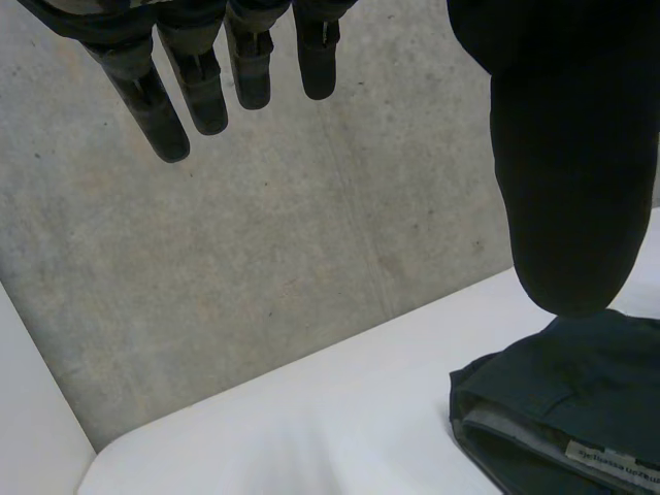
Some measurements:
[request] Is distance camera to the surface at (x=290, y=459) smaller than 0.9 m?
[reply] yes
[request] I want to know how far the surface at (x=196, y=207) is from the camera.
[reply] 0.667 m
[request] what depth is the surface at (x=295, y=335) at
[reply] 0.742 m
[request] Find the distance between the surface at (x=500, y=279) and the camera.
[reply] 0.788 m
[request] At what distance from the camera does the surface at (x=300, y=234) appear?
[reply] 0.714 m
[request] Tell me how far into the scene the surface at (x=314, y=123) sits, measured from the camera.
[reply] 0.689 m
